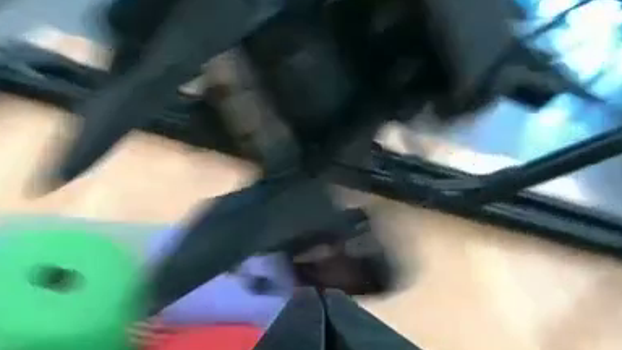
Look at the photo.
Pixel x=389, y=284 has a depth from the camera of 8.2 inches.
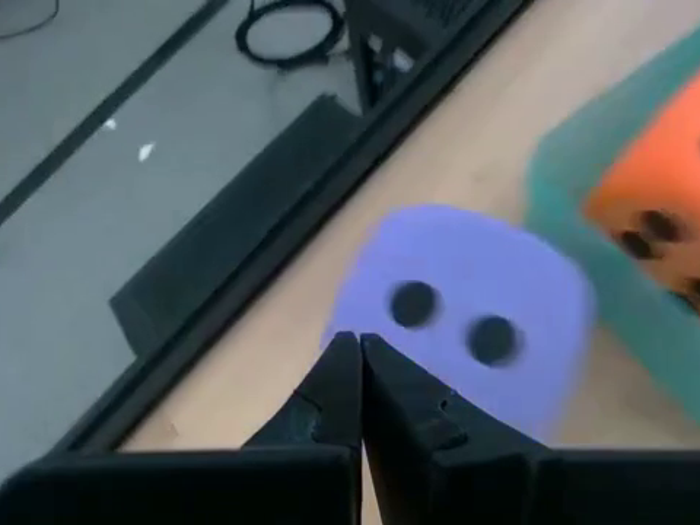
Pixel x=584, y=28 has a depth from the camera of 11.3 inches.
